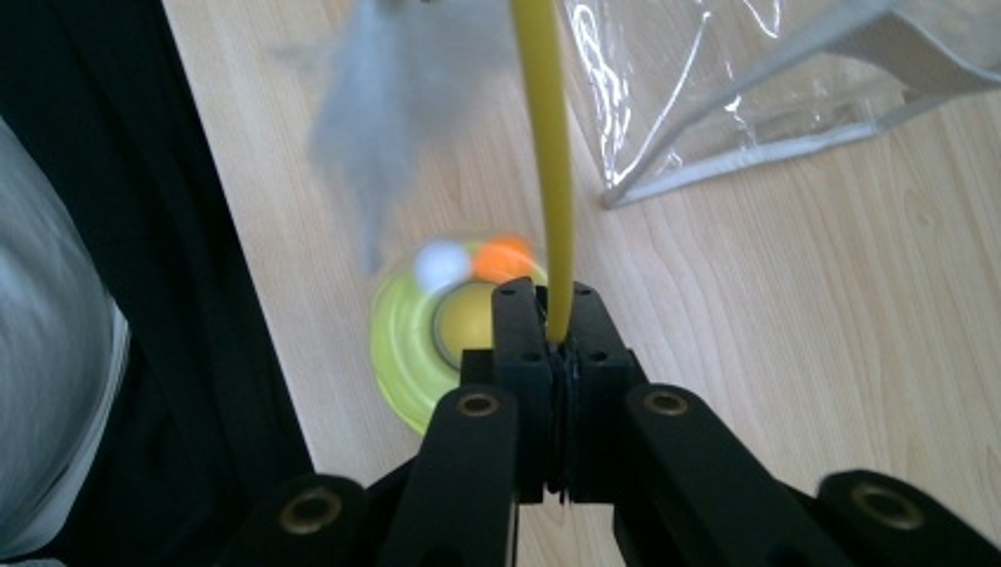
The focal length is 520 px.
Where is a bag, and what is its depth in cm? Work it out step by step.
Pixel: (699, 90)
Edges: (579, 103), (936, 103)
Size in the image = 936 − 579 = 357 px
True size ≈ 22.4 cm
Distance = focal length × true size / size in the image = 520 × 22.4 / 357 = 32.6 cm
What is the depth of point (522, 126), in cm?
30.6
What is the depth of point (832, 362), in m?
0.33
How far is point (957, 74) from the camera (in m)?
0.16
